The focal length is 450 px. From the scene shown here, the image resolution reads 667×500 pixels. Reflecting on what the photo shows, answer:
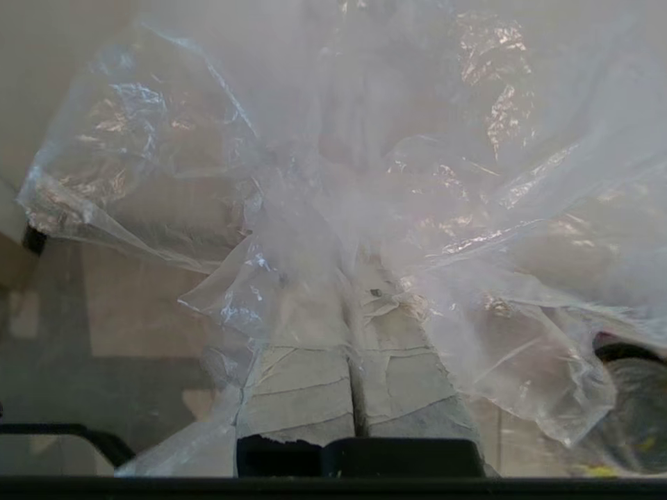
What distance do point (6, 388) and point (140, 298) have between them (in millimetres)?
244

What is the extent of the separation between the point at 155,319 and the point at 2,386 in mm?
258

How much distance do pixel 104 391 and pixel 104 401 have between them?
1.5 centimetres

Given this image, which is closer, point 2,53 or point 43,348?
point 2,53

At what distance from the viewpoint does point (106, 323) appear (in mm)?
713

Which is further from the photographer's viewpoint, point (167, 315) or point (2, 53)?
point (167, 315)

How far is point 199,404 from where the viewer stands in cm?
67.5

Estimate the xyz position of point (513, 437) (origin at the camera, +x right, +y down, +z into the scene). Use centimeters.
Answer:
(26.5, 27.7, 68.7)

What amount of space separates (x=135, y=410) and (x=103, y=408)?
0.051 m

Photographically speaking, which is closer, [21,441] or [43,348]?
[21,441]

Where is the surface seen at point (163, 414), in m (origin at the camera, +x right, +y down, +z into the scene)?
(-0.261, 0.252, 0.666)

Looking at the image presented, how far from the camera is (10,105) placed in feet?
1.525

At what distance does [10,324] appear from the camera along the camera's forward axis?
0.698 meters

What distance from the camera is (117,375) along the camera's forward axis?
68.3 centimetres

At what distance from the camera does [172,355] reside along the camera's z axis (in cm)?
70.0

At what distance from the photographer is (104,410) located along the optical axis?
0.662 m

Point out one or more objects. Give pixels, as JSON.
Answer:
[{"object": "trash bag", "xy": [375, 181]}]

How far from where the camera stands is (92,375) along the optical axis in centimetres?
68.0
